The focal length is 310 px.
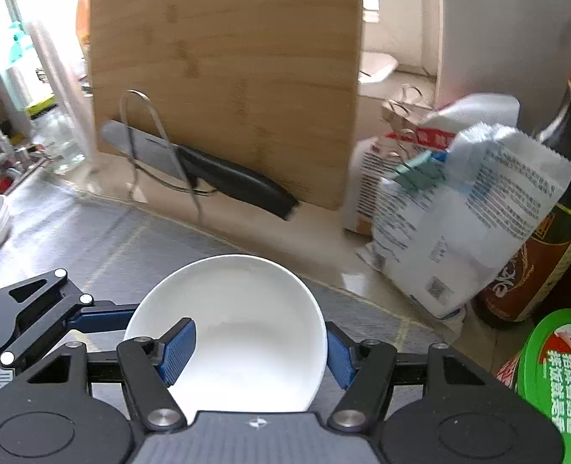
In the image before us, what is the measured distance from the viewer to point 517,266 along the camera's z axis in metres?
0.164

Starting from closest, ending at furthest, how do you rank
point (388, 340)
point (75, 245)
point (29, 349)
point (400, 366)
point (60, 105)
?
1. point (400, 366)
2. point (29, 349)
3. point (388, 340)
4. point (75, 245)
5. point (60, 105)

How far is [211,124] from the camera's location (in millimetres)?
266

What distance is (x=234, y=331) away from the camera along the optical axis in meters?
0.159

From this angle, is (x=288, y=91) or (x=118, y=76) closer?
(x=288, y=91)

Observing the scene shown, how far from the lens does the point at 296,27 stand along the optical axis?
0.193 meters

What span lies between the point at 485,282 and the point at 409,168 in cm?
8.8

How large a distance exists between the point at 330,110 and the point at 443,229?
0.111 metres

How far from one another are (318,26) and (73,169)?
50.9 cm

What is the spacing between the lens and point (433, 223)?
19.1cm

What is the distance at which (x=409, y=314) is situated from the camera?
226mm

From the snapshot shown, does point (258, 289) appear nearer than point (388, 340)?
Yes

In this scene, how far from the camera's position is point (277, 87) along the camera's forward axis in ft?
0.727

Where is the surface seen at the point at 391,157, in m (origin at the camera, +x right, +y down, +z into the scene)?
(0.087, -0.062, 0.245)

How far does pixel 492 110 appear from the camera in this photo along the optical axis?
17.6cm

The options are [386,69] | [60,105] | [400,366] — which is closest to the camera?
[400,366]

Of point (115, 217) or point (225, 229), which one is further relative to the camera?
point (115, 217)

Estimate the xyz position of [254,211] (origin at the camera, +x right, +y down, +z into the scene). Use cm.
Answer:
(-3.2, -2.1, 32.5)

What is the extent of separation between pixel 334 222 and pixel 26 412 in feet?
0.941

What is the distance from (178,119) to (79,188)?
0.264m

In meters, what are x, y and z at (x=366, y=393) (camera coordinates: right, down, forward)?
(0.019, 0.036, 0.064)

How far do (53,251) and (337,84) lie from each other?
0.376 meters

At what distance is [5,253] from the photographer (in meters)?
0.333
